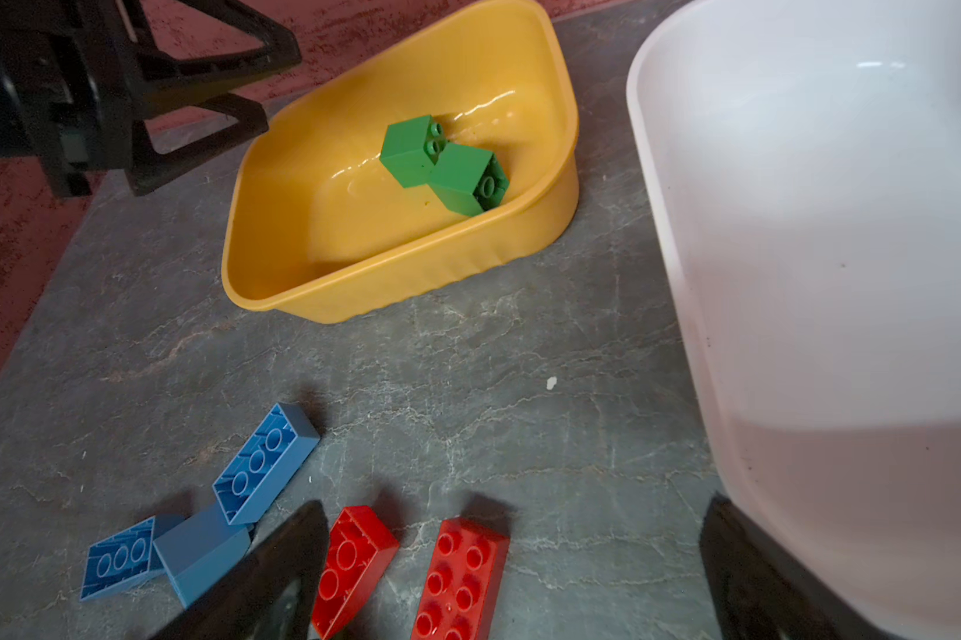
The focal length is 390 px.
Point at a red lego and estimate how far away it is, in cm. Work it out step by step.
Location: (471, 550)
Edges: (423, 587), (494, 603)
Size in the image = √((494 − 423)² + (603 − 587)²) = 73 px
Real size ≈ 3.5 cm
Depth = focal length × real size ÷ size in the image = 390 × 3.5 ÷ 73 = 18.7 cm
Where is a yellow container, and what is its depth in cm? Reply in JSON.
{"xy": [338, 242], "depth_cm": 32.0}
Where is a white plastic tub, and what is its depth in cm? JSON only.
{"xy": [851, 101], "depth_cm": 21.1}
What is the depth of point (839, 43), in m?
0.204
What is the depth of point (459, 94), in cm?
30.5
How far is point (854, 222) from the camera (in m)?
0.192
